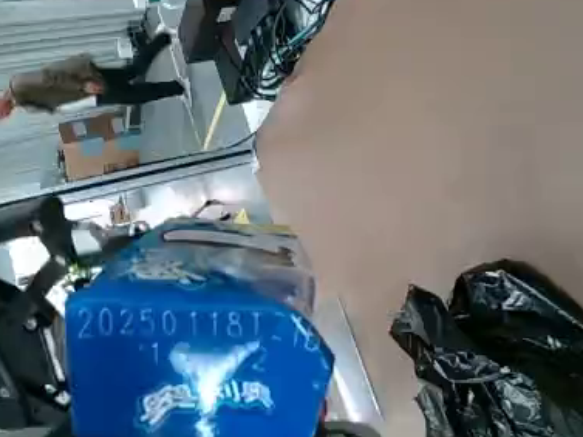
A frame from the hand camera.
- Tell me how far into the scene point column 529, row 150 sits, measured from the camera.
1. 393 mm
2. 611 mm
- 2. 611 mm
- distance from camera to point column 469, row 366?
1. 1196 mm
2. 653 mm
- 2. 653 mm
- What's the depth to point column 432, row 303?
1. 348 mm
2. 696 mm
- 2. 696 mm
